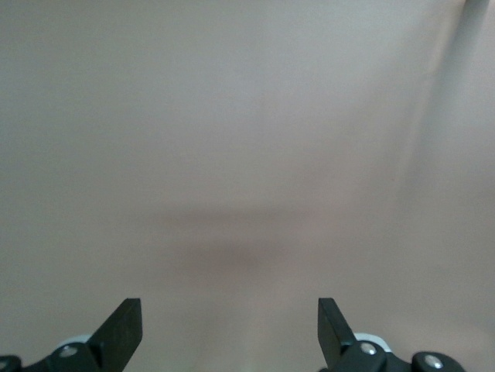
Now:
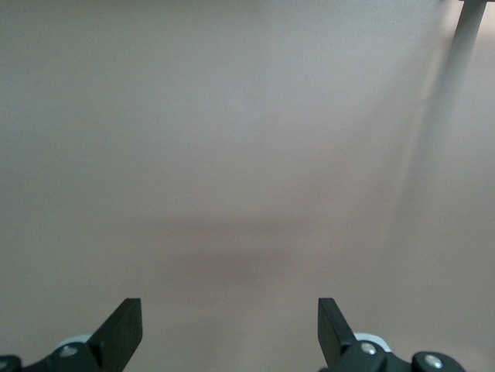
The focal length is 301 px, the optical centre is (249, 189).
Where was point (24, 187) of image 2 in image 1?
[16, 174]
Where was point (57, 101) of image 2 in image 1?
[46, 82]
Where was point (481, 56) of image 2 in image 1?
[494, 24]
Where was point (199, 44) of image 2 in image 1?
[193, 19]
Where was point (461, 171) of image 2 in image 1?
[469, 149]
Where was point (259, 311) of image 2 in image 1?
[261, 295]
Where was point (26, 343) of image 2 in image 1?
[28, 331]
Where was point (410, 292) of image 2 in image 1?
[415, 274]
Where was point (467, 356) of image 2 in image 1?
[473, 337]
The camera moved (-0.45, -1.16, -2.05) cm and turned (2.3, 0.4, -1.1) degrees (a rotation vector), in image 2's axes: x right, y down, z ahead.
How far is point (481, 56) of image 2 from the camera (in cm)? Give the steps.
Match in image 1: (494, 24)
Lens distortion: small
Without the rotation = (494, 24) rotated by (-2.3, -0.4, 1.1) degrees = (489, 45)
Disparity in y = 45 - 56 = -11 px
Pixels from centre = 45 - 189 = -144 px
Depth = (focal length * move down - pixels from centre * move ahead) / disparity = (301 * (-1.16) - (-144) * (-2.05)) / (-11) = (-349.16 - 295.2) / (-11) = -644.36 / (-11) = 58.6 cm
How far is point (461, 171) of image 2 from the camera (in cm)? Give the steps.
Match in image 1: (469, 149)
Lens distortion: small
Without the rotation = (469, 149) rotated by (-2.3, -0.4, 1.1) degrees = (465, 166)
Disparity in y = 166 - 171 = -5 px, too small to triangulate
Depth: about 62.5 cm
